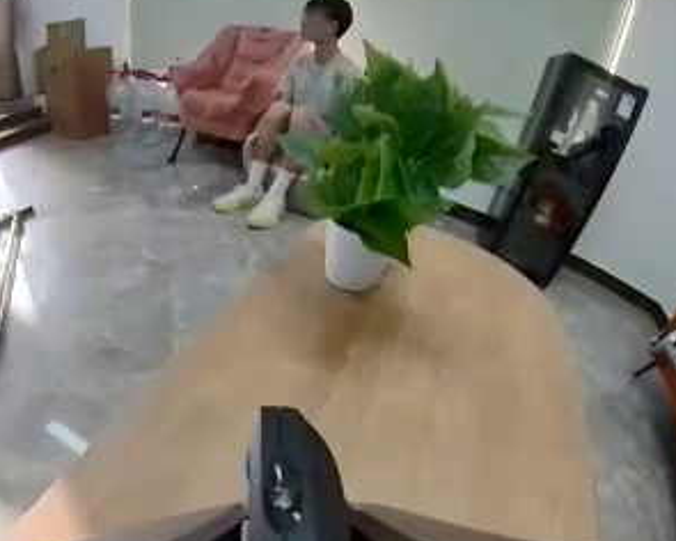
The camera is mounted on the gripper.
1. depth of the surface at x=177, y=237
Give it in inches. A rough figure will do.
54
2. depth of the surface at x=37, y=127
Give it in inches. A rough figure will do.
92
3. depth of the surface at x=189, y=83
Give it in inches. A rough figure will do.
75
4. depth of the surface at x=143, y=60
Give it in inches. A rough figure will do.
100
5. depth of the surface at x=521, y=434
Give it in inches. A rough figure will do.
14
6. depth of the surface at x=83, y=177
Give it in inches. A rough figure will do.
68
